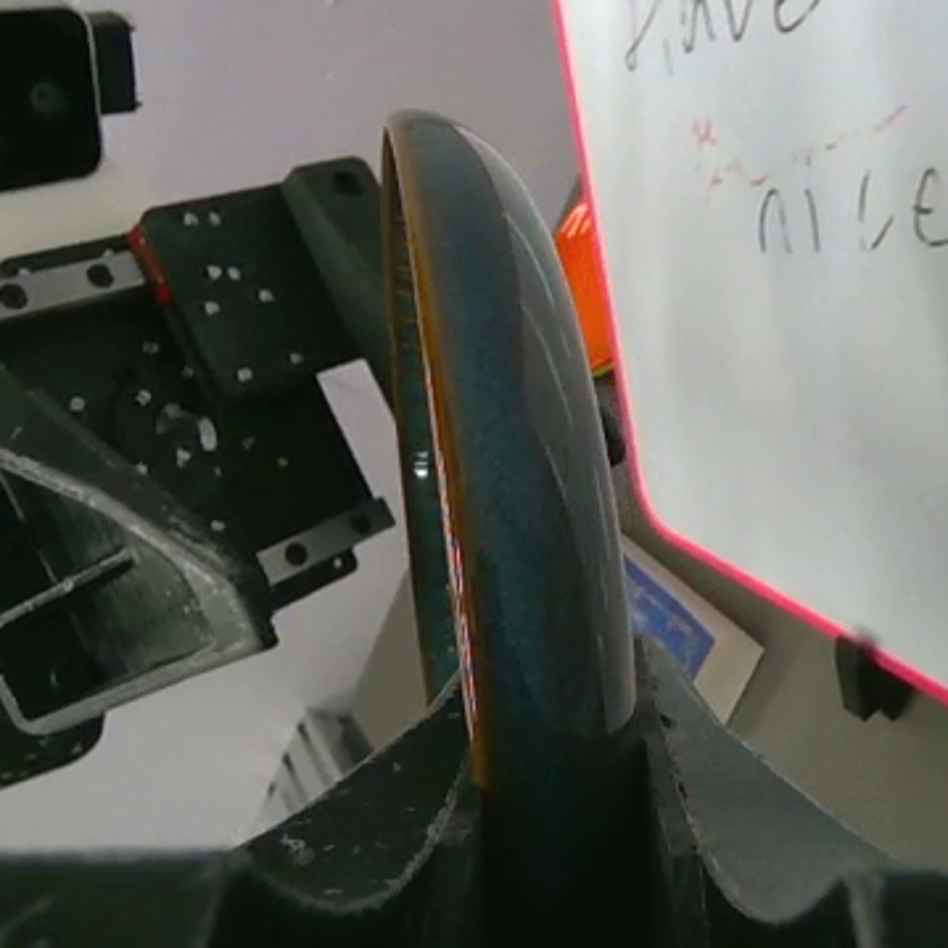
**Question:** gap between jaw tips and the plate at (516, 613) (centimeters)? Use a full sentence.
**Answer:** The plate at (516, 613) is located 5.9cm from the end effector's fingertips.

